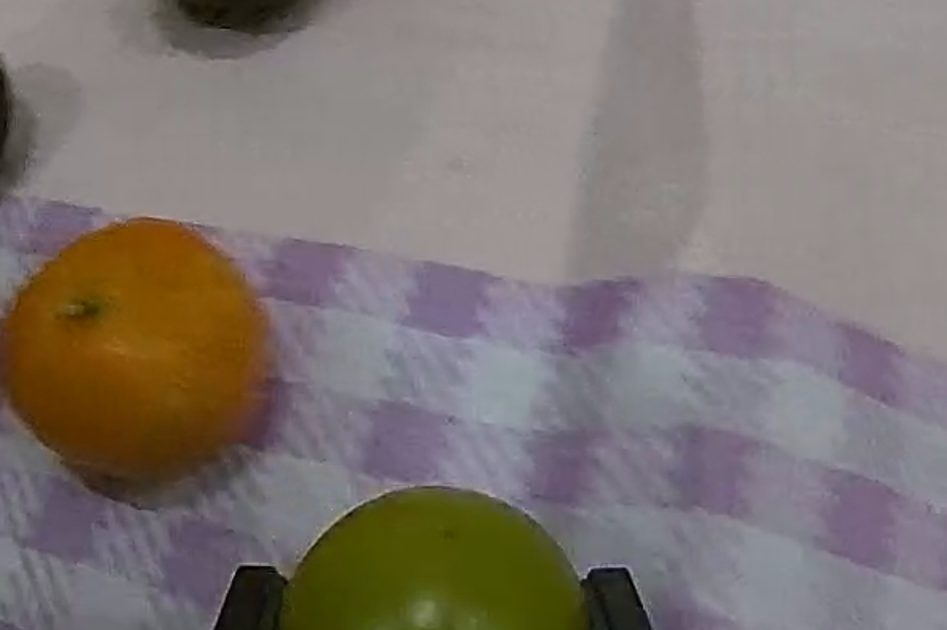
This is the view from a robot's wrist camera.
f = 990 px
### Planning a pinch grasp on the large orange mandarin seen at (136,334): how wide is it?
0.039 m

### For this image, determine the depth of the large orange mandarin seen at (136,334).
0.134 m

